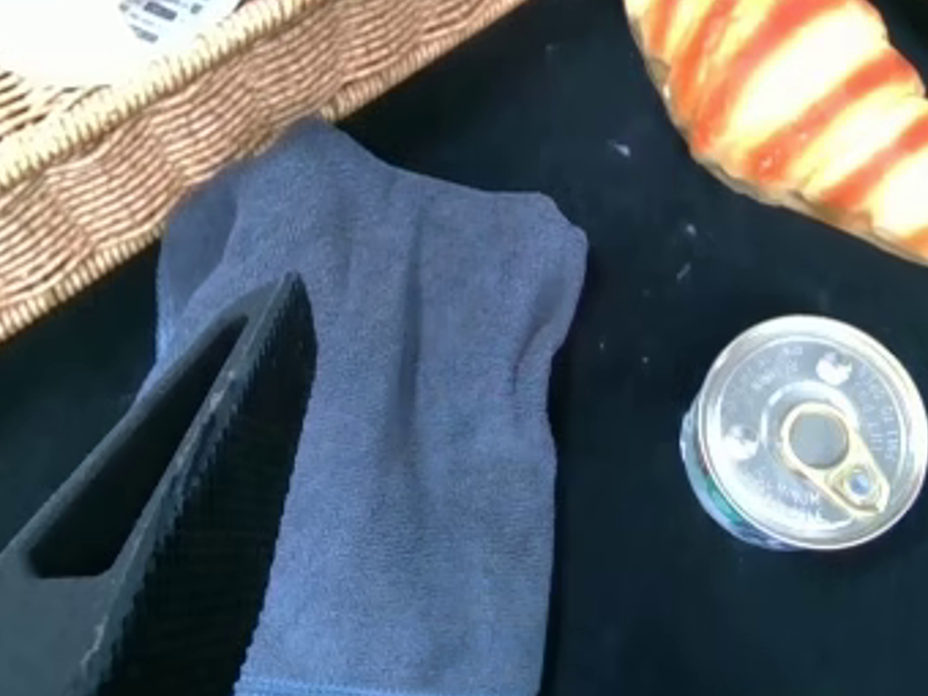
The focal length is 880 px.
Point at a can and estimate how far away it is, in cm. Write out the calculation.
Pixel: (806, 427)
Edges: (803, 317), (803, 547)
Span in the image = 547 - 317 = 230 px
Actual span ≈ 6.5 cm
Depth = focal length · actual span / span in the image = 880 · 6.5 / 230 = 24.9 cm
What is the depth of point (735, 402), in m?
0.249
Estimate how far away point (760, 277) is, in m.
0.300
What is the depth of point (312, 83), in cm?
28.2
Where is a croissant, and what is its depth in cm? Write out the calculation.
Pixel: (806, 116)
Edges: (710, 169), (891, 46)
Span in the image = √((891 - 710)² + (169 - 46)²) = 219 px
Actual span ≈ 7.2 cm
Depth = focal length · actual span / span in the image = 880 · 7.2 / 219 = 28.9 cm
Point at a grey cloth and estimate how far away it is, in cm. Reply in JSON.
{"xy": [394, 661], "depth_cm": 23.8}
